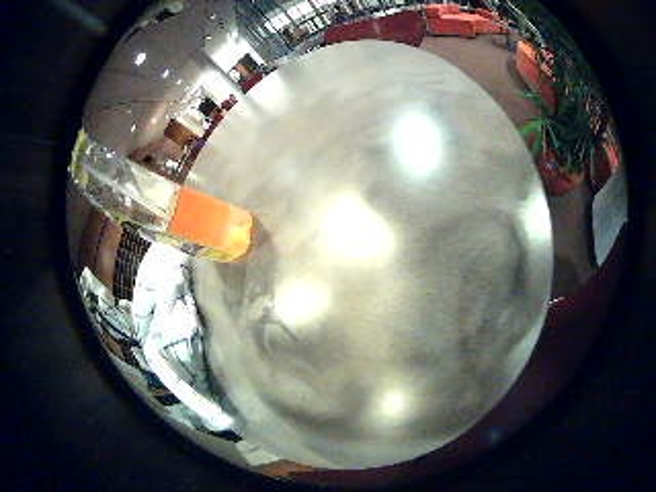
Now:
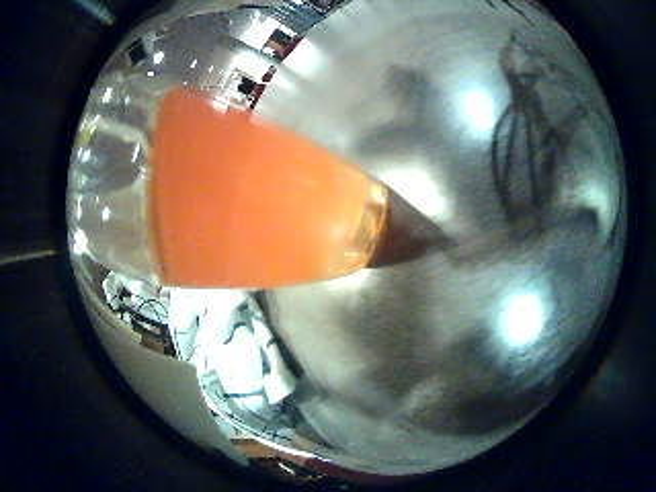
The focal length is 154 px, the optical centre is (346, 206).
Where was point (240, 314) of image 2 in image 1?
[180, 294]
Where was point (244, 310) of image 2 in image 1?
[182, 292]
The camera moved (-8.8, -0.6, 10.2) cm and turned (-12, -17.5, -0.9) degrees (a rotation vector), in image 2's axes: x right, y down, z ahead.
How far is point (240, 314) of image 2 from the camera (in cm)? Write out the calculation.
In image 1: (180, 294)
Lens distortion: too large to triangulate
Depth by eye ≈ 8.9 cm
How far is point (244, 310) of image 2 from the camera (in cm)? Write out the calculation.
In image 1: (182, 292)
Lens distortion: too large to triangulate
Depth by eye ≈ 9.2 cm
